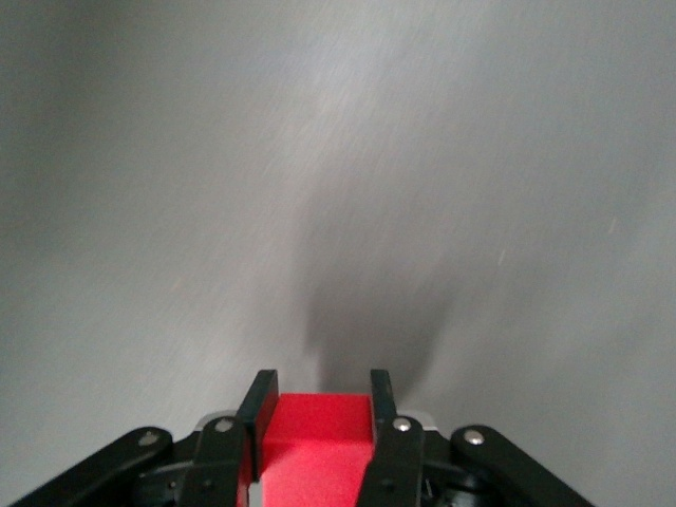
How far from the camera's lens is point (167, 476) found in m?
0.105

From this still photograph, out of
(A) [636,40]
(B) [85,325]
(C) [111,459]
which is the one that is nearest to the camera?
(C) [111,459]

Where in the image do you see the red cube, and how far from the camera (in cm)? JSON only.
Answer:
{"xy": [315, 445], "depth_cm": 12.2}

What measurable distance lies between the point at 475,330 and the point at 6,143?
22.6 cm

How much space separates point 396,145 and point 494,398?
121mm

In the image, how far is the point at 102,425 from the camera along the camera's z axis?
0.631 feet

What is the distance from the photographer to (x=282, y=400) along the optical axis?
14.5 cm

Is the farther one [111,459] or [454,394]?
[454,394]

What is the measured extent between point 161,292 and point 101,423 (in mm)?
71

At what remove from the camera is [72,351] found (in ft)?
0.622

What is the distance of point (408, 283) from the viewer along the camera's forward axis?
0.591 feet

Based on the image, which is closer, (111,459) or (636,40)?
(111,459)

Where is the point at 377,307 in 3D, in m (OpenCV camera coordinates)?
(0.016, 0.023, 0.182)

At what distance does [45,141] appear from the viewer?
181 millimetres

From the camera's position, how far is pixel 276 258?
18.2cm

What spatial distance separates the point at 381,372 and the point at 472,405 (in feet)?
0.184

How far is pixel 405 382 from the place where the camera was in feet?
0.606

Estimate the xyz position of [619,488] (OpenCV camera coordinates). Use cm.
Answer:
(12.7, 10.7, 18.5)
